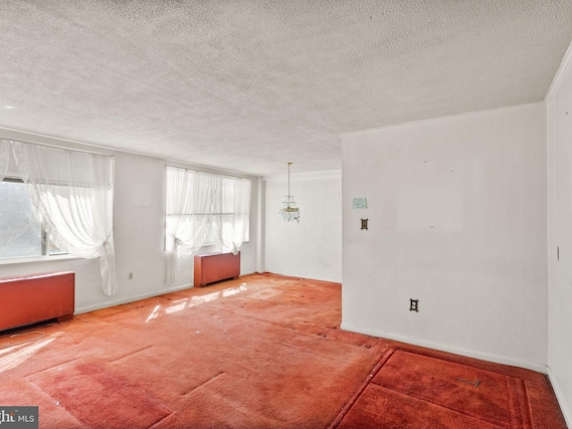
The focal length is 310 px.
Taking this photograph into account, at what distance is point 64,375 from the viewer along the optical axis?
9.24ft

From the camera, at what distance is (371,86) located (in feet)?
8.39

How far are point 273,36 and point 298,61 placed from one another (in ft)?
1.12

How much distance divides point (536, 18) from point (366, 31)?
2.92 ft

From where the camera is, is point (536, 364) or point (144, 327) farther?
point (144, 327)

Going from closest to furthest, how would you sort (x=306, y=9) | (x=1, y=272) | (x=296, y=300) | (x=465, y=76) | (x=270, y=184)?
1. (x=306, y=9)
2. (x=465, y=76)
3. (x=1, y=272)
4. (x=296, y=300)
5. (x=270, y=184)

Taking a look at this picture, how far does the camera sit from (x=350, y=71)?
228 cm

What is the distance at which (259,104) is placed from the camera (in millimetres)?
2971

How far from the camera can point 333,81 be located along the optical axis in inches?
96.7

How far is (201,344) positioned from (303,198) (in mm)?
4649

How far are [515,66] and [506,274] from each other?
1920 millimetres

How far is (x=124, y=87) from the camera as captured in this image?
8.48 ft

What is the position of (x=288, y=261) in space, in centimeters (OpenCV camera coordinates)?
(5, 119, 782)

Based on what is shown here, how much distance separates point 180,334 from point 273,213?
4618 mm

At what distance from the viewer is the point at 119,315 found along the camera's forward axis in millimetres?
4525

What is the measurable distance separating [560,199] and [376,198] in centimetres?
174

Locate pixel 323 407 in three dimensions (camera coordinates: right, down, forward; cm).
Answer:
(28, 146, 234)

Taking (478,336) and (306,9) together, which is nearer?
(306,9)

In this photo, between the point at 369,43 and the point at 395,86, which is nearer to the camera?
the point at 369,43

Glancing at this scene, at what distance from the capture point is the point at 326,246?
7236mm

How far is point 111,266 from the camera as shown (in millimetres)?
4901

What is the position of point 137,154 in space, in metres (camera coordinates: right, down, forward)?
(-2.54, -1.03, 5.34)

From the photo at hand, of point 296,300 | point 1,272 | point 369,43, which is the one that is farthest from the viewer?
point 296,300
